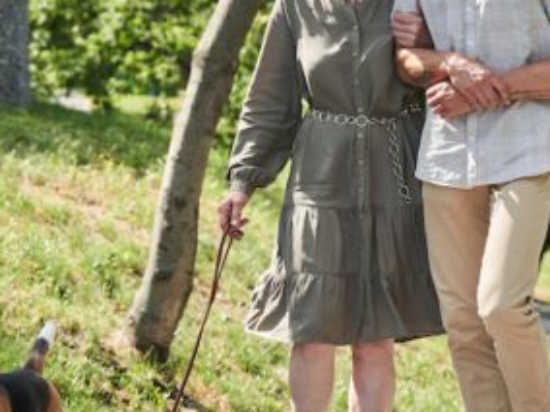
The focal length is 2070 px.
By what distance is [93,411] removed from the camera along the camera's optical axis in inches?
449

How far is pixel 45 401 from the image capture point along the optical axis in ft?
24.8

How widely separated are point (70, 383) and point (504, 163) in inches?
216

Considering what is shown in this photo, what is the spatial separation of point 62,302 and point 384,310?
20.6 feet

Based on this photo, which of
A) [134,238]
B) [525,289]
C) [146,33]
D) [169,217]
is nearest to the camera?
[525,289]

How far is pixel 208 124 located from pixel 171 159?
32cm

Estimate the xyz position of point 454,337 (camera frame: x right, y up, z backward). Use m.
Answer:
(0.59, -0.43, -6.79)

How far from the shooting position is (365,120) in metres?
7.17

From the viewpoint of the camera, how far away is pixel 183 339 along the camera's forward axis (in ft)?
44.7

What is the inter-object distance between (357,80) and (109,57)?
1030 inches

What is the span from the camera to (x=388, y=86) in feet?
23.4

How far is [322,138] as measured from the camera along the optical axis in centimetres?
721

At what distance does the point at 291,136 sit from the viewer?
752cm

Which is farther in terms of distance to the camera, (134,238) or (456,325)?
(134,238)

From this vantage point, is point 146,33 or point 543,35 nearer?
point 543,35

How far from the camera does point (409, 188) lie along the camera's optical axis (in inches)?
282

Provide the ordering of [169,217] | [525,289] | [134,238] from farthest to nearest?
[134,238] > [169,217] > [525,289]

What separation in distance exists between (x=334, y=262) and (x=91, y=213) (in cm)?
895

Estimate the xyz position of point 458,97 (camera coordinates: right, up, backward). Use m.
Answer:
(0.59, 0.35, -6.61)

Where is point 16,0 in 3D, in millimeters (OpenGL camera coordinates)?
(-2846, 2260, -22739)

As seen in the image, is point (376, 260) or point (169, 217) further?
point (169, 217)

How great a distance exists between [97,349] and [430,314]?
559 centimetres

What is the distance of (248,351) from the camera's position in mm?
13847
